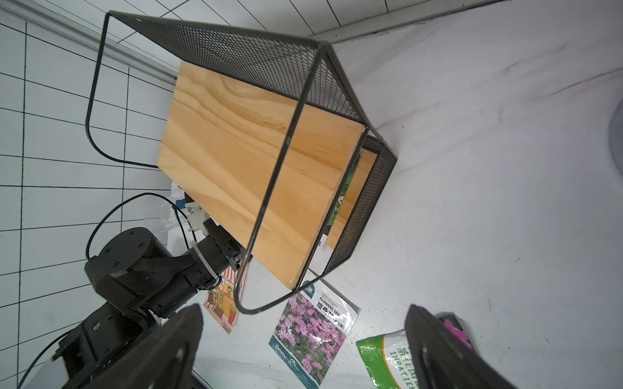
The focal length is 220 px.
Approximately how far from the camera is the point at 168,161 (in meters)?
0.316

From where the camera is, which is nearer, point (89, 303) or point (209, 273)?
point (209, 273)

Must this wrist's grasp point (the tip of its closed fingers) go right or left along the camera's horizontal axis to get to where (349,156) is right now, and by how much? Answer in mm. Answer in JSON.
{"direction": "right", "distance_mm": 35}

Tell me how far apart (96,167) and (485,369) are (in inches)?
29.79

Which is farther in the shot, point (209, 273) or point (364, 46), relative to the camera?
point (364, 46)

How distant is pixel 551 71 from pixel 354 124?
243 mm

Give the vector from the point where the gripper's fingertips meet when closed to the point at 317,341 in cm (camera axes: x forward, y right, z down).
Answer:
(27.5, 2.2, 18.2)

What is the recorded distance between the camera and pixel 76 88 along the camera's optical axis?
0.504 m

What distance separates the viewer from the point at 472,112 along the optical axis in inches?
10.50

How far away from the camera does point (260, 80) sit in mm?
204

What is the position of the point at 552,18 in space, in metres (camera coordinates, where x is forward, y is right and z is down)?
(0.233, 0.266, -0.176)

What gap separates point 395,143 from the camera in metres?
0.313

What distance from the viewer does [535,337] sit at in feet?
0.769

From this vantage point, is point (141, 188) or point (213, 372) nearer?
point (213, 372)

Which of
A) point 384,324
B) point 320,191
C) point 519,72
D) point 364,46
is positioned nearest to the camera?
point 320,191

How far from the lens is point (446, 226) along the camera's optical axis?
278 mm

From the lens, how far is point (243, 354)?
1.521 feet

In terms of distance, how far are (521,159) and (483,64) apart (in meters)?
0.115

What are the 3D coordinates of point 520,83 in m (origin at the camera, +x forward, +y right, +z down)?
(0.245, 0.243, -0.117)

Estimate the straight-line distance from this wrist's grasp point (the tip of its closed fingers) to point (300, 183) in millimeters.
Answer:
119

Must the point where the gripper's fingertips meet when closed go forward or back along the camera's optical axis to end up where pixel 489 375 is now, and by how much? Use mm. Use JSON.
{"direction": "back", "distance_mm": 36}

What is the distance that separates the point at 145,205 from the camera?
639 millimetres

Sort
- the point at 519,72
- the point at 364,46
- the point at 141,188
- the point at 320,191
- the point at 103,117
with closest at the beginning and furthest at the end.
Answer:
1. the point at 320,191
2. the point at 519,72
3. the point at 364,46
4. the point at 103,117
5. the point at 141,188

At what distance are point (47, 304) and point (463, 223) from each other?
0.838m

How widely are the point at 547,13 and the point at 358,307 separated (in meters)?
0.402

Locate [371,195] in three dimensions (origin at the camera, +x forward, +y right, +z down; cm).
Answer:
(28.5, 8.8, 0.1)

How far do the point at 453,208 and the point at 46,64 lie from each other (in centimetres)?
80.9
